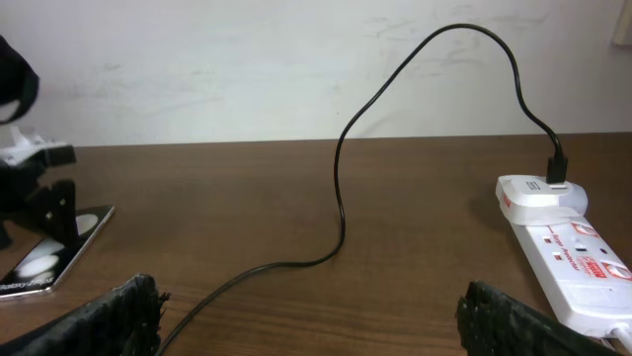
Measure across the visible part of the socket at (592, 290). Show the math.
Actual size: about 10.2 cm
Endpoints: (558, 223), (612, 330)
Apparent size = sqrt((612 - 558)^2 + (330 - 223)^2) = 120 px
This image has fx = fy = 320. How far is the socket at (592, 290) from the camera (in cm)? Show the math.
Distance = focal length * actual size / apparent size = 320 * 10.2 / 120 = 27.2 cm
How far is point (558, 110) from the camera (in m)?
0.526
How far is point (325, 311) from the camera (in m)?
0.288
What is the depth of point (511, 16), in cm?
47.7
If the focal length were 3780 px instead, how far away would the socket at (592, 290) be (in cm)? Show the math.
Distance = focal length * actual size / apparent size = 3780 * 10.2 / 120 = 321.3 cm
